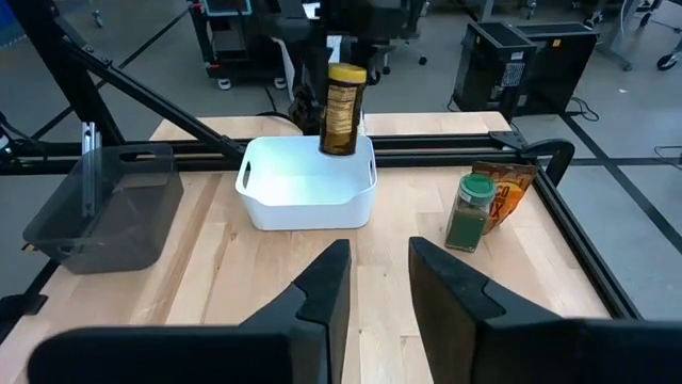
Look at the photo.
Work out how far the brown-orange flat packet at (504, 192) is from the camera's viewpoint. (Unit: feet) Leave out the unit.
1.5
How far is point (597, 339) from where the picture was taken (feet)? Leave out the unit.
0.1
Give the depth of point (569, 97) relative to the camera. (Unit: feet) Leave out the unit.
7.6
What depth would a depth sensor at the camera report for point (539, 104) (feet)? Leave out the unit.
7.6
